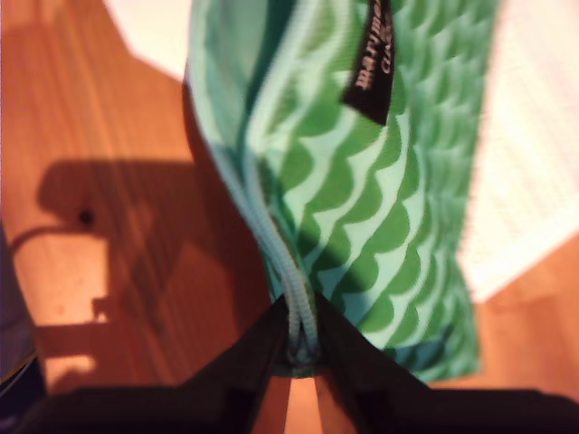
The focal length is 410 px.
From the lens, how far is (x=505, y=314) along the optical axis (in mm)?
235

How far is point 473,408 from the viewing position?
0.176 feet

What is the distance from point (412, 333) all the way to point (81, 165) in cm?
17.1

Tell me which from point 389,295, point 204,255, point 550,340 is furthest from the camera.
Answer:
point 550,340

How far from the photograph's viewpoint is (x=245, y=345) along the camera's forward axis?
0.308 ft

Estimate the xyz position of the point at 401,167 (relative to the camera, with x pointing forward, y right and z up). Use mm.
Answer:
(185, 48, 23)

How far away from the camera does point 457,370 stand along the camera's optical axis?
20.9cm

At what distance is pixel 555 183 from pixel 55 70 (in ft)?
0.924

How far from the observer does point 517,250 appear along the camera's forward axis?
0.787 ft

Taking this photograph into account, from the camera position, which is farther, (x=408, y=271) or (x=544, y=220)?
(x=544, y=220)

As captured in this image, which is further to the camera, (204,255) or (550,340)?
(550,340)

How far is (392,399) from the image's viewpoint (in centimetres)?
5.6

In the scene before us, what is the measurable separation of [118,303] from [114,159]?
2.65 inches

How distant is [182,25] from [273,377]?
18.6 centimetres

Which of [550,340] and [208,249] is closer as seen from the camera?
[208,249]

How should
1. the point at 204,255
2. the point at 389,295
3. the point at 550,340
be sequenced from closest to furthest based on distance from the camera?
the point at 389,295, the point at 204,255, the point at 550,340

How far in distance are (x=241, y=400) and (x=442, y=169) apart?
7.13 inches

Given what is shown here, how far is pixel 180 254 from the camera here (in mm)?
197

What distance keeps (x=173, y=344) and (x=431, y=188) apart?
0.145 metres

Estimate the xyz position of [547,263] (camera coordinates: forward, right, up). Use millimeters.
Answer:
(244, 149, -26)

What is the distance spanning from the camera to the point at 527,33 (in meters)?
0.258

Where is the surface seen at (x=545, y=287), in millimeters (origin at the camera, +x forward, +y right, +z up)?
(242, 147, -40)

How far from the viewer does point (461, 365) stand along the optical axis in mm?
210
